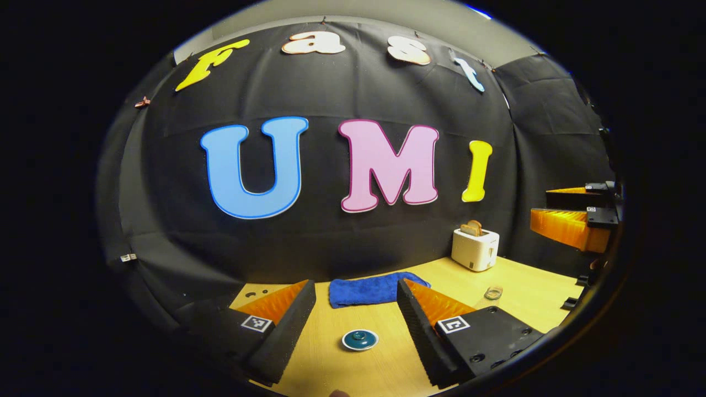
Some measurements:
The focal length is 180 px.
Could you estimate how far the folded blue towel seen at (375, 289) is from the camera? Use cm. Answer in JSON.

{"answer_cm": 57.4}

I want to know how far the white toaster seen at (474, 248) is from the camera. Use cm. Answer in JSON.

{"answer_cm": 56.8}

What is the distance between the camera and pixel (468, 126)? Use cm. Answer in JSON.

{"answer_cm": 57.4}

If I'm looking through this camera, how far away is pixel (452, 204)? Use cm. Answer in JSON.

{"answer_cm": 65.0}

